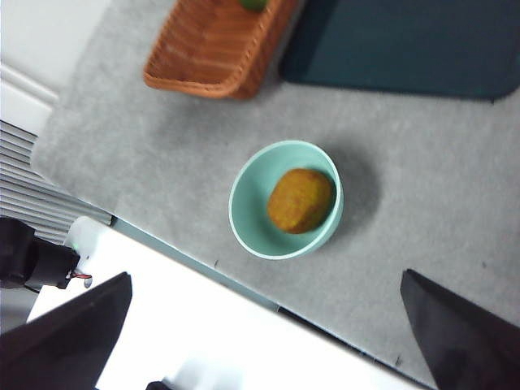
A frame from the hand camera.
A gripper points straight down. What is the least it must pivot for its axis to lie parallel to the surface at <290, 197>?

86°.

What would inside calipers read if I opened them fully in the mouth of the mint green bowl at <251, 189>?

0.112 m.

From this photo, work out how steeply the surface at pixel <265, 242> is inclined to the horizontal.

67°.

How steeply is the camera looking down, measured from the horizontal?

54°.

